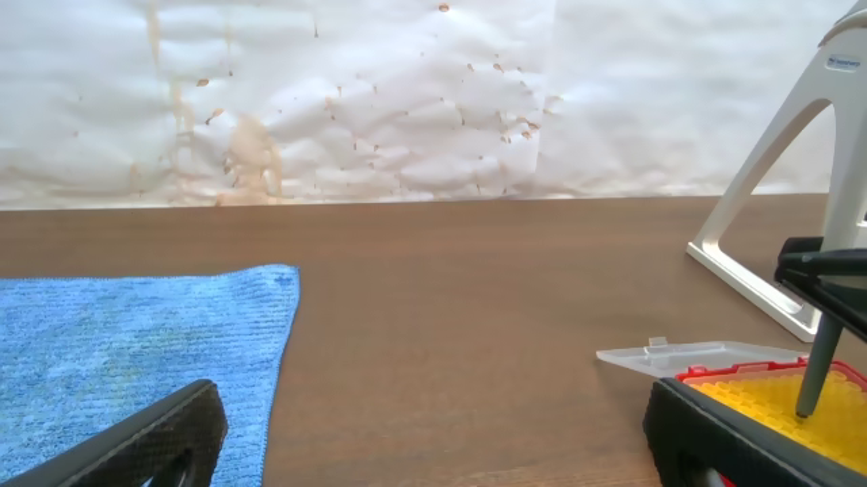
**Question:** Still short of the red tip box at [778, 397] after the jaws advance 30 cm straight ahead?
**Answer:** no

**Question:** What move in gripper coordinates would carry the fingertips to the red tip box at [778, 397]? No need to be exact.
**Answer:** Go 20 cm right, 12 cm down and 14 cm forward.

